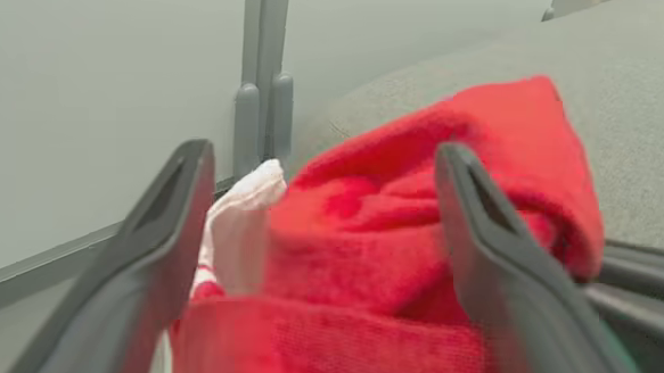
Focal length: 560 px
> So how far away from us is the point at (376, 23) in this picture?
37.4 inches
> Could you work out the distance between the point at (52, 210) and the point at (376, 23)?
23.4 inches
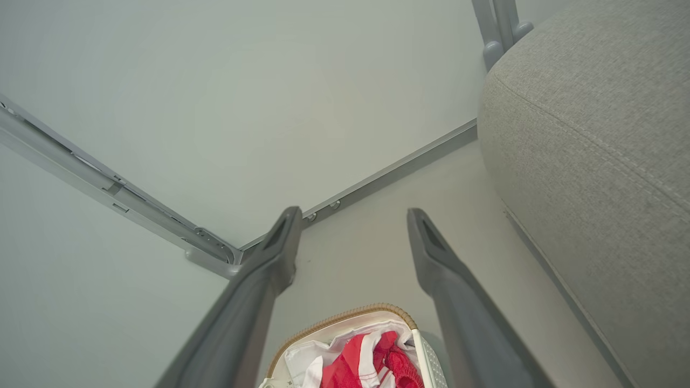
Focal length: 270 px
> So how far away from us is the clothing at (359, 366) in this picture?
15.0 inches
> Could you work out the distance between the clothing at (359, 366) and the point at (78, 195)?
27.7 inches
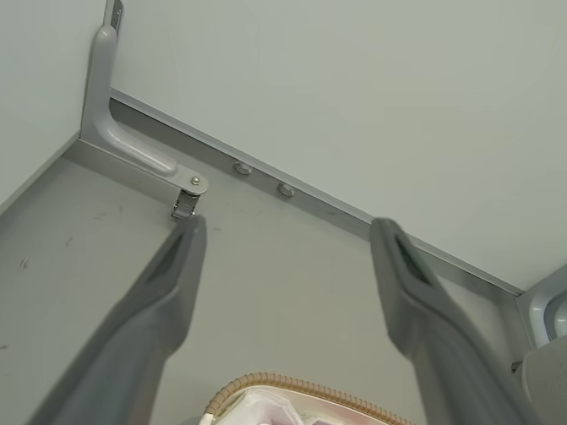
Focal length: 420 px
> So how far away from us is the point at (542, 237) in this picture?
30.5 inches
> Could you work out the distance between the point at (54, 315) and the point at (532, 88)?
28.5 inches
